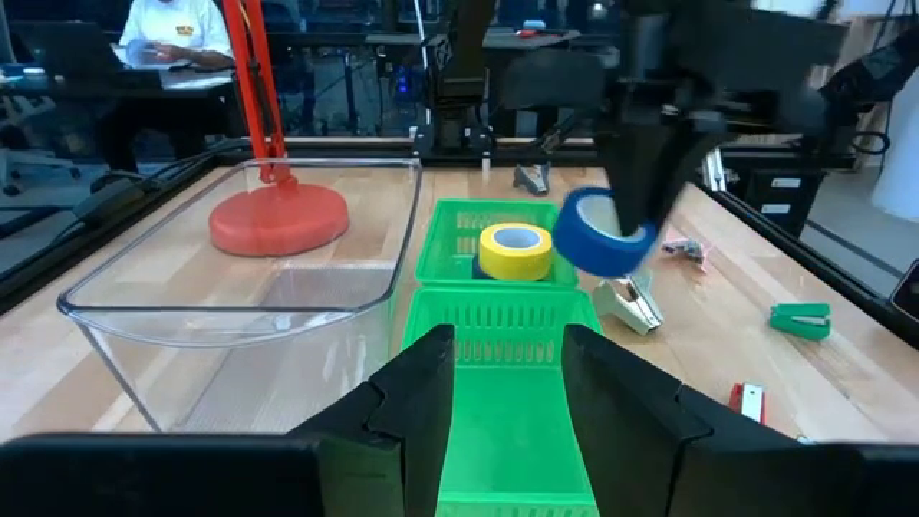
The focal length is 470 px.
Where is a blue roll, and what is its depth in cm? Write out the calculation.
Pixel: (608, 253)
Opposite edges: (564, 204), (638, 265)
Apparent span = √((638 - 564)² + (265 - 204)²) = 96 px
Physical span ≈ 6.1 cm
Distance from the camera = focal length · physical span / apparent span = 470 · 6.1 / 96 = 29.9 cm
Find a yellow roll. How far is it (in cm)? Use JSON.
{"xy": [514, 243], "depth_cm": 38.8}
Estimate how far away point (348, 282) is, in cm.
43.1
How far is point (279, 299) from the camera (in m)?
0.405
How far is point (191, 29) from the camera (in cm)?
233.4
